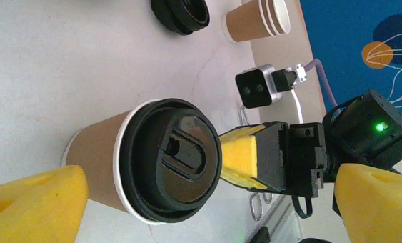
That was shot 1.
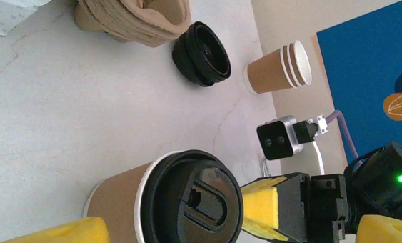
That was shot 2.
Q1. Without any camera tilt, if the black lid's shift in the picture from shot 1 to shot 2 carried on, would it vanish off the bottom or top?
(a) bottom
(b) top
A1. a

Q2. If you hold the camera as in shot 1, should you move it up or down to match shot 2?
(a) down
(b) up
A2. b

